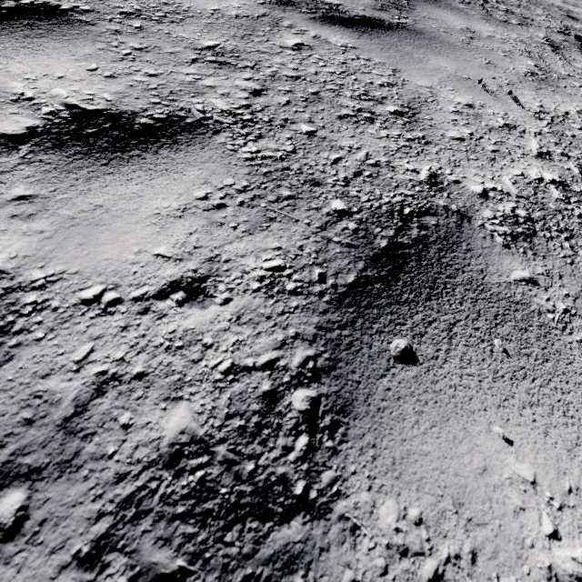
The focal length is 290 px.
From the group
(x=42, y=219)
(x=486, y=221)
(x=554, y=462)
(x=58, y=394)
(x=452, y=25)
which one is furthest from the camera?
(x=452, y=25)

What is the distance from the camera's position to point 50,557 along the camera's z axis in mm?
479

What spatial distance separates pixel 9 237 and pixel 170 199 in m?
0.43

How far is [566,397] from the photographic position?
2.68 feet

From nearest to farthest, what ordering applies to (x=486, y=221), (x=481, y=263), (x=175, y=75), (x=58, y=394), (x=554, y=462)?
(x=58, y=394) → (x=554, y=462) → (x=481, y=263) → (x=486, y=221) → (x=175, y=75)

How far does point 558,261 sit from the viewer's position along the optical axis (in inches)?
45.1

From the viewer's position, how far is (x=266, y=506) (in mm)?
566

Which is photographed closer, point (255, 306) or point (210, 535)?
point (210, 535)

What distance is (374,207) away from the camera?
3.67 feet

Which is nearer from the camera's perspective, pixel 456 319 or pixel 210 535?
pixel 210 535

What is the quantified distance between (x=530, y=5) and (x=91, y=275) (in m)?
6.73

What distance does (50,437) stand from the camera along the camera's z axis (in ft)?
1.85

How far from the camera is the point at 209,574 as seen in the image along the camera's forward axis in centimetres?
50

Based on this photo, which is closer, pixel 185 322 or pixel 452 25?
pixel 185 322

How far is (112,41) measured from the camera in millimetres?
1458

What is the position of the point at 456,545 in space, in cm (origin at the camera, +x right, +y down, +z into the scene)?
(33, 51, 59)

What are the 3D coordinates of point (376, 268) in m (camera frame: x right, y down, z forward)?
(0.28, -0.07, 0.95)

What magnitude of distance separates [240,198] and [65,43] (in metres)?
1.27

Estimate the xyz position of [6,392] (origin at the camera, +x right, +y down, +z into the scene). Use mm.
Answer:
(-576, 206, 590)

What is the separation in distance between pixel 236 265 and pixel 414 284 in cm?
57

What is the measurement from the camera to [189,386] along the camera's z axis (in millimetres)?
658

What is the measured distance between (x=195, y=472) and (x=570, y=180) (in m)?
2.15

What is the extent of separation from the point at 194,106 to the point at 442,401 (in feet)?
4.79
